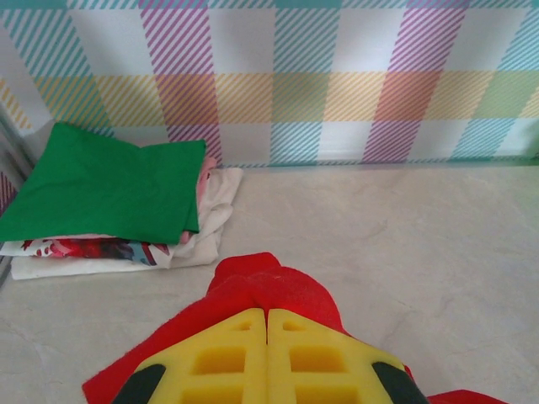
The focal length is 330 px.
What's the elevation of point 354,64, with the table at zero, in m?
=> 0.176 m
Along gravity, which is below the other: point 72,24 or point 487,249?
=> point 487,249
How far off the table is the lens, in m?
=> 0.392 m
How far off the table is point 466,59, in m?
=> 0.181 m
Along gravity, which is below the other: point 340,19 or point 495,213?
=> point 495,213
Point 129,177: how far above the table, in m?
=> 0.070 m
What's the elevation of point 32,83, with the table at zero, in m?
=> 0.155 m
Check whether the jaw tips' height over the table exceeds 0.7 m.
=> no
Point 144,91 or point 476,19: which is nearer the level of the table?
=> point 144,91
